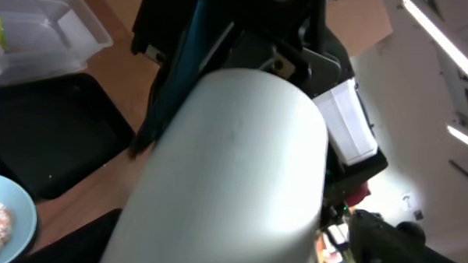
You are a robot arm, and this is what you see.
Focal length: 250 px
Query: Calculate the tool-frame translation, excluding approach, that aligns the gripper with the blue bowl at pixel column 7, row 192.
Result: Move the gripper 11.9 inches to the left and 5.6 inches down.
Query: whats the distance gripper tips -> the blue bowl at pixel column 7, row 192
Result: It measures 15.2 inches.
